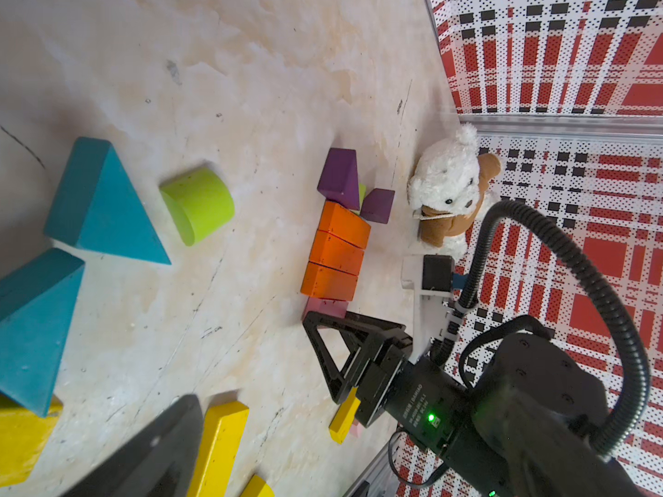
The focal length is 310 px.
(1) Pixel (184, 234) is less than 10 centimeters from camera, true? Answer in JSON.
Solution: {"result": false}
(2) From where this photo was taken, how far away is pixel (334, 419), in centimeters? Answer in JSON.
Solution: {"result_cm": 42.7}
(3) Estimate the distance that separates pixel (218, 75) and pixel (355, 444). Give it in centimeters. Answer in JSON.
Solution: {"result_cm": 52.9}
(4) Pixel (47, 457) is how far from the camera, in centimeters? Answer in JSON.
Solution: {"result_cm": 15.9}
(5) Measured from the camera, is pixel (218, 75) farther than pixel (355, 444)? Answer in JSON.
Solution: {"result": false}
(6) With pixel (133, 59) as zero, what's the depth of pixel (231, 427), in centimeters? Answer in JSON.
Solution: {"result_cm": 8.9}
